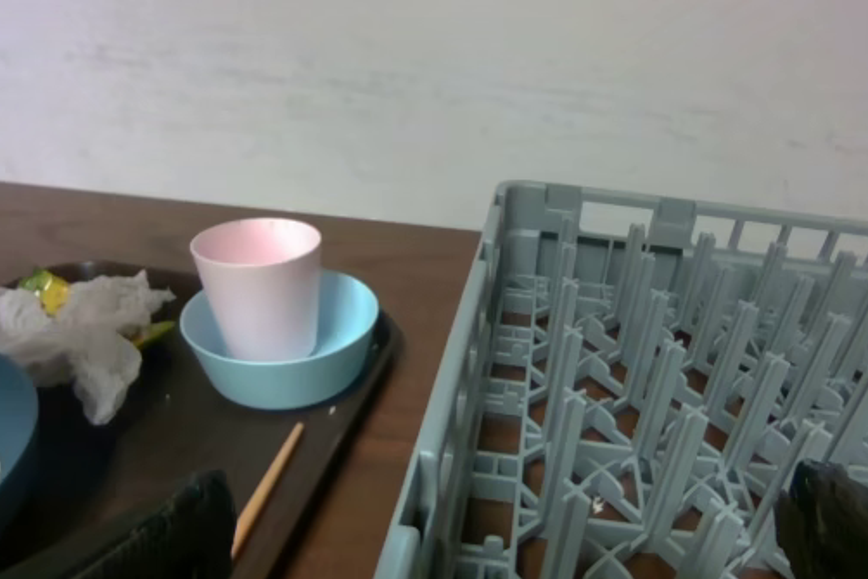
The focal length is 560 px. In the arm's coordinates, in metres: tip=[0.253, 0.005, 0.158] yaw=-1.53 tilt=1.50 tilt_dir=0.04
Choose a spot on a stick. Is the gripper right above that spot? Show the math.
Stick: at (255, 503)
Where the gripper would land: below the picture
Gap right in the picture: about -0.113 m
Gap up in the picture: about 0.130 m
Picture right, in the arm's axes = (cos(yaw), sin(yaw)) = (cos(-1.53), sin(-1.53)) = (0.041, -0.999)
Picture up, in the arm's axes = (-sin(yaw), cos(yaw)) = (0.999, 0.041)
Move = gap right * picture right + gap up * picture up = -0.113 * (0.041, -0.999) + 0.130 * (0.999, 0.041) = (0.125, 0.118) m
Goal = tip + move = (0.253, 0.005) + (0.125, 0.118) = (0.378, 0.123) m
Distance to move = sqrt(0.125^2 + 0.118^2) = 0.172 m
Lined up (within 0.02 m)? 0.172 >= 0.02, so no
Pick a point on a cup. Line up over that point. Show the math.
Cup: at (274, 277)
Where the gripper would land: below the picture
Gap right in the picture: about -0.125 m
Gap up in the picture: about 0.220 m
Picture right, in the arm's axes = (cos(yaw), sin(yaw)) = (cos(-1.53), sin(-1.53)) = (0.041, -0.999)
Picture up, in the arm's axes = (-sin(yaw), cos(yaw)) = (0.999, 0.041)
Move = gap right * picture right + gap up * picture up = -0.125 * (0.041, -0.999) + 0.220 * (0.999, 0.041) = (0.215, 0.134) m
Goal = tip + move = (0.253, 0.005) + (0.215, 0.134) = (0.468, 0.139) m
Distance to move = sqrt(0.215^2 + 0.134^2) = 0.253 m
Lined up before the move (within 0.02 m)? 0.253 >= 0.02, so no
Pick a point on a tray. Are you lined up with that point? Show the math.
Tray: at (178, 432)
Where the gripper would land: below the picture
Gap right in the picture: about -0.173 m
Gap up in the picture: about 0.176 m
Picture right, in the arm's axes = (cos(yaw), sin(yaw)) = (cos(-1.53), sin(-1.53)) = (0.041, -0.999)
Picture up, in the arm's axes = (-sin(yaw), cos(yaw)) = (0.999, 0.041)
Move = gap right * picture right + gap up * picture up = -0.173 * (0.041, -0.999) + 0.176 * (0.999, 0.041) = (0.169, 0.180) m
Goal = tip + move = (0.253, 0.005) + (0.169, 0.180) = (0.422, 0.185) m
Distance to move = sqrt(0.169^2 + 0.180^2) = 0.247 m
Lined up (within 0.02 m)? 0.247 >= 0.02, so no
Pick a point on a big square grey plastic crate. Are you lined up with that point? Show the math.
Big square grey plastic crate: at (678, 362)
Where the gripper would land: below the picture
Gap right in the picture: about 0.097 m
Gap up in the picture: about 0.173 m
Picture right, in the arm's axes = (cos(yaw), sin(yaw)) = (cos(-1.53), sin(-1.53)) = (0.041, -0.999)
Picture up, in the arm's axes = (-sin(yaw), cos(yaw)) = (0.999, 0.041)
Move = gap right * picture right + gap up * picture up = 0.097 * (0.041, -0.999) + 0.173 * (0.999, 0.041) = (0.177, -0.090) m
Goal = tip + move = (0.253, 0.005) + (0.177, -0.090) = (0.430, -0.085) m
Distance to move = sqrt(0.177^2 + (-0.090)^2) = 0.199 m
Lined up (within 0.02 m)? 0.199 >= 0.02, so no
